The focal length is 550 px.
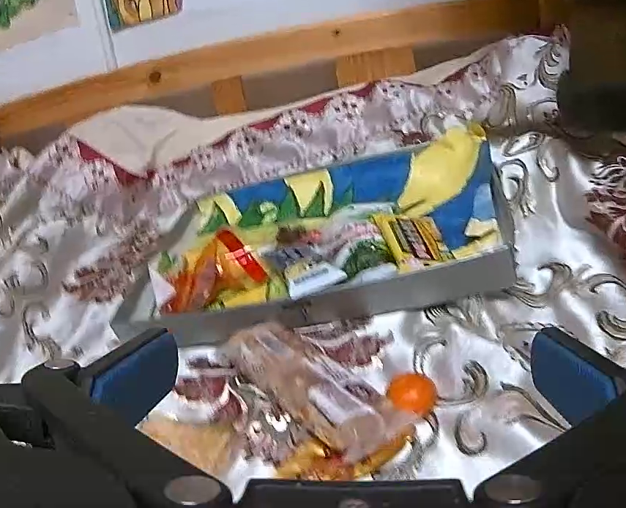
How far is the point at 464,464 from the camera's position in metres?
0.289

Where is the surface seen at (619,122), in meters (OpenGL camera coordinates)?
(0.273, 0.113, -0.422)

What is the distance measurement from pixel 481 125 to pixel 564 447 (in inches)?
22.28

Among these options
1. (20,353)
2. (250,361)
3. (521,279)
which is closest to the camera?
(250,361)

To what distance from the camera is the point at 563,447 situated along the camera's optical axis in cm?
6.4

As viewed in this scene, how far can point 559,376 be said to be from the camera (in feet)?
0.362

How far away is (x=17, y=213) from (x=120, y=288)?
233mm

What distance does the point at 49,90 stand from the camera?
81.0cm

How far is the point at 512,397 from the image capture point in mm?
310

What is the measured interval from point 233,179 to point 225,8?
29.8 cm

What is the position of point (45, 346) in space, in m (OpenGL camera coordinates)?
(-0.273, -0.099, -0.506)

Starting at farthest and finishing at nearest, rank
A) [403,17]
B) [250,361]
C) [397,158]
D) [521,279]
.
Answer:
[403,17]
[397,158]
[521,279]
[250,361]

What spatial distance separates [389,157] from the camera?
61.7 cm

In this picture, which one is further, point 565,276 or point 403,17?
point 403,17

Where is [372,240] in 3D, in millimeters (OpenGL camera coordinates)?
(51, 12, -472)

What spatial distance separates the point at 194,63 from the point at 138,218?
0.822 feet

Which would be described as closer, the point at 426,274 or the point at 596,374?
the point at 596,374

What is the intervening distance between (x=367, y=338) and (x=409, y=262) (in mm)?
66

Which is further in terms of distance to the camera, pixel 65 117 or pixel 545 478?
pixel 65 117

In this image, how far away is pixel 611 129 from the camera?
1.413ft

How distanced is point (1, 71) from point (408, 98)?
0.726 meters

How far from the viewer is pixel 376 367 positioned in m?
0.379

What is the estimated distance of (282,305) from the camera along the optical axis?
1.383 feet
